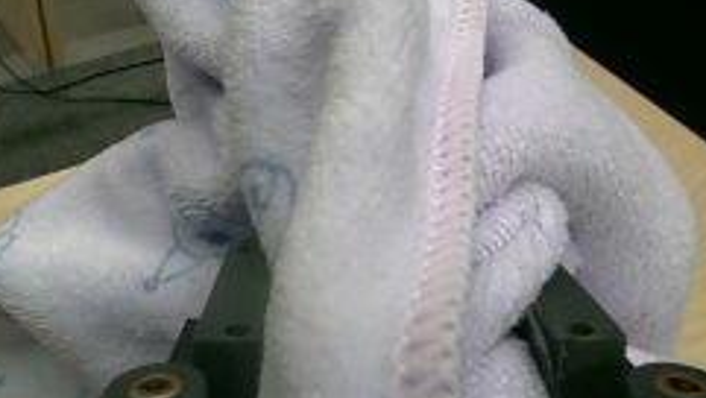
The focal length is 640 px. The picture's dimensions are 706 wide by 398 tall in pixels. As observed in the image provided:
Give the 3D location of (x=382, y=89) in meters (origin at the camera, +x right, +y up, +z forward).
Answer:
(0.003, 0.013, 0.077)

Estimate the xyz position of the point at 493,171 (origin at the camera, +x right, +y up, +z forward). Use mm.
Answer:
(18, 3, 84)

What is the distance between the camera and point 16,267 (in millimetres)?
96

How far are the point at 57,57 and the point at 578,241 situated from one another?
1.655 meters

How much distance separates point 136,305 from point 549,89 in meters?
0.069

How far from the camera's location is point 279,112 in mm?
87

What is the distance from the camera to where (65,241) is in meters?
0.101

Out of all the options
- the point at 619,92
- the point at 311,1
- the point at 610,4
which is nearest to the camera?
the point at 311,1

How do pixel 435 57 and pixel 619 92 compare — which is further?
pixel 619 92

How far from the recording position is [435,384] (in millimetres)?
62

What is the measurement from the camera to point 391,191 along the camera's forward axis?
2.86 inches

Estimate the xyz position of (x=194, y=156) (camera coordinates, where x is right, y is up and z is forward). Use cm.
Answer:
(-2.6, 0.7, 10.2)

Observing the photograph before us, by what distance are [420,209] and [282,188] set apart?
0.022 metres

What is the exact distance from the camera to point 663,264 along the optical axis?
96 millimetres

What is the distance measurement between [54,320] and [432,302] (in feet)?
0.205

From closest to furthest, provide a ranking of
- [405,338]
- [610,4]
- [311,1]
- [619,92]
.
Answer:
[405,338] < [311,1] < [619,92] < [610,4]

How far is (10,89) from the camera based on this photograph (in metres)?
1.438

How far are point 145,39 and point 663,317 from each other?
68.27 inches

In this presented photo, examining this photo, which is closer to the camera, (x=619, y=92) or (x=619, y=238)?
(x=619, y=238)

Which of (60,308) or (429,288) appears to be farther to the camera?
(60,308)

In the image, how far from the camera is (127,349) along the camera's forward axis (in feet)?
0.320

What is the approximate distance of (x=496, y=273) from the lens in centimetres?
8.0
